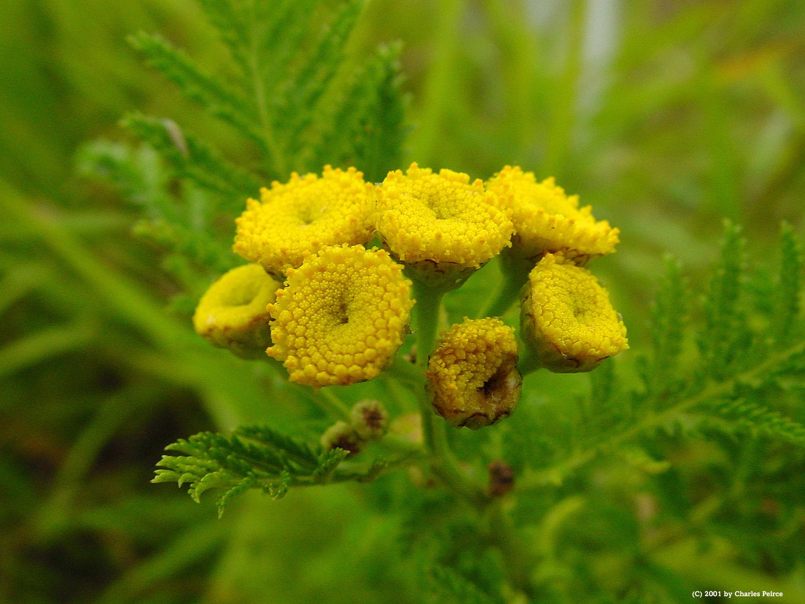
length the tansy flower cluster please roughly 27 mm
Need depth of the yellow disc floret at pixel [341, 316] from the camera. roughly 60 mm
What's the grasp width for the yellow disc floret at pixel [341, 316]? roughly 9 mm
